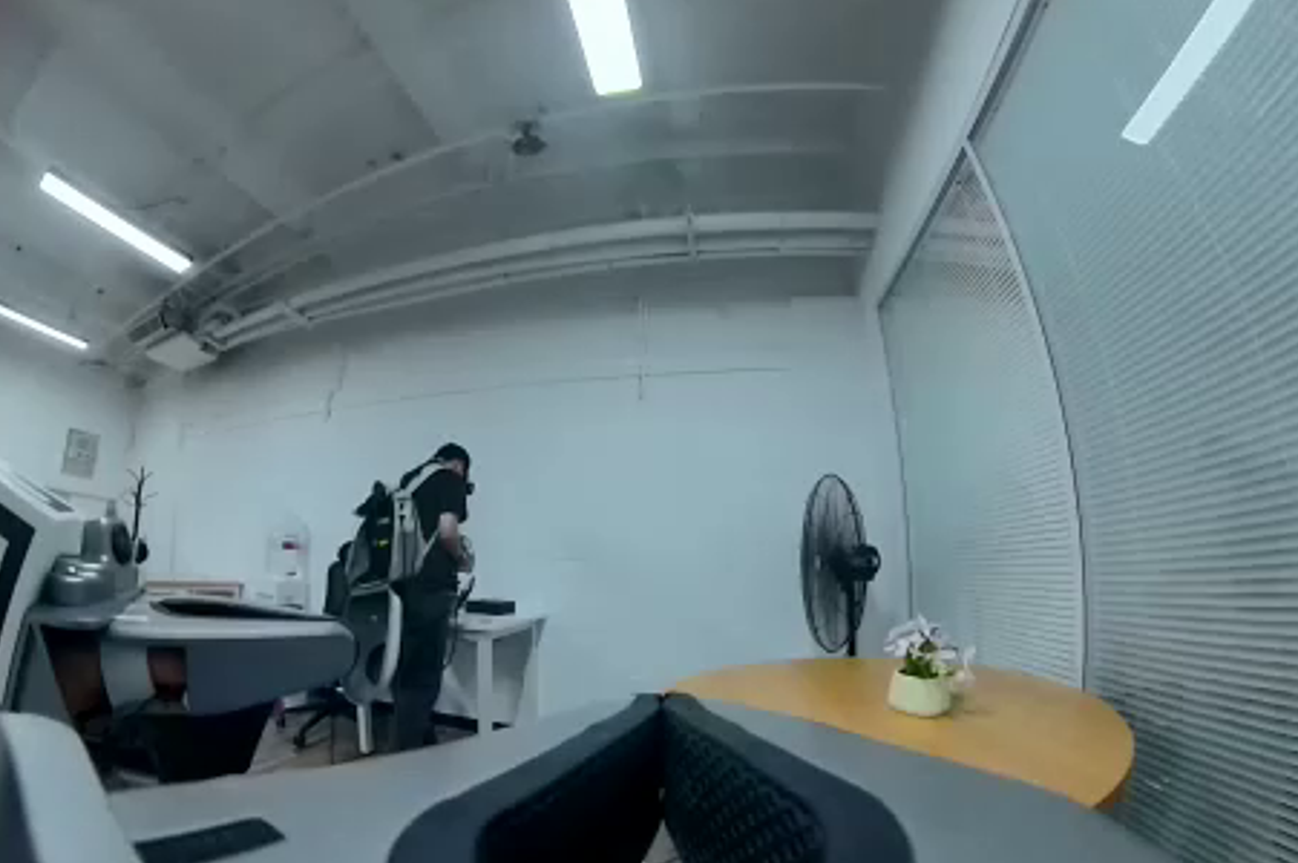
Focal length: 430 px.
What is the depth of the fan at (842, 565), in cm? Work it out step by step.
Real size ≈ 33.5 cm
Endpoints: (801, 565), (879, 565)
Size in pixels = 879 - 801 = 78 px
Depth = focal length × real size / size in pixels = 430 × 33.5 / 78 = 184.7 cm
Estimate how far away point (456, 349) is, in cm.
279.6
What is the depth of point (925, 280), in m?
1.611
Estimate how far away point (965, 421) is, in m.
1.387
